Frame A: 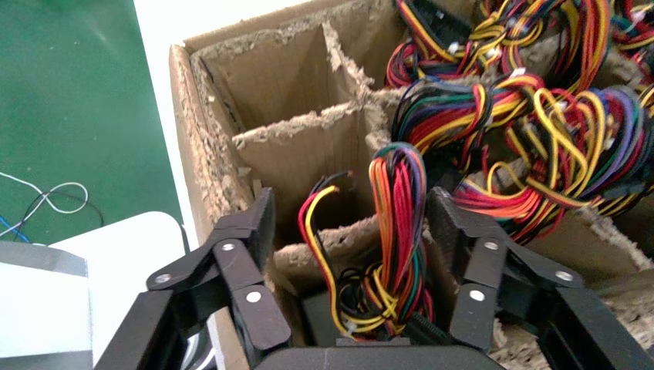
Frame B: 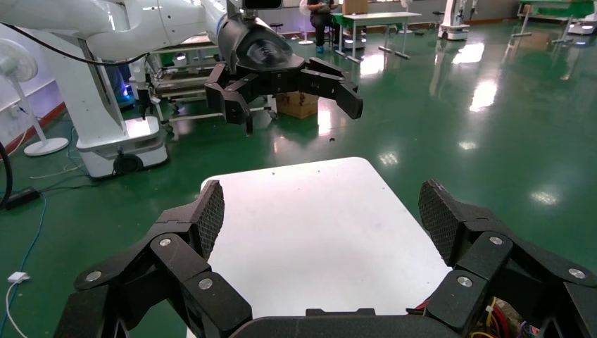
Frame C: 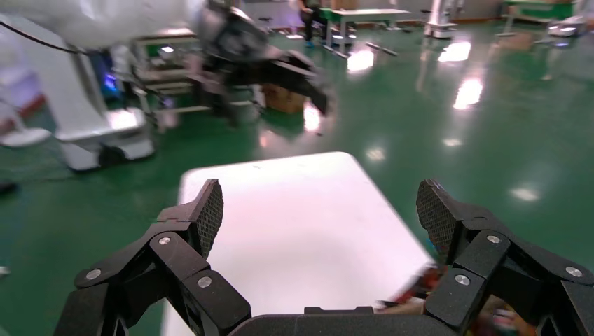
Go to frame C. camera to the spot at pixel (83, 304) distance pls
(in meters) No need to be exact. 0.08 m.
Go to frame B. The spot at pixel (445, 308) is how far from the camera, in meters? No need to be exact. 0.07 m.
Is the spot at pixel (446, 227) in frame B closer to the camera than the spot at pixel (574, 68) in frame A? Yes.
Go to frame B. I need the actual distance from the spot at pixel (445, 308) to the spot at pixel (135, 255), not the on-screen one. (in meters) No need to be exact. 0.09 m.
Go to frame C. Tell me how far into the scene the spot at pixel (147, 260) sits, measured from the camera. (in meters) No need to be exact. 0.10 m.
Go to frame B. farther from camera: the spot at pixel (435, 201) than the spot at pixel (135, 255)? Yes.
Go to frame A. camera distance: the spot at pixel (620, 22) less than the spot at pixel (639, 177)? No.
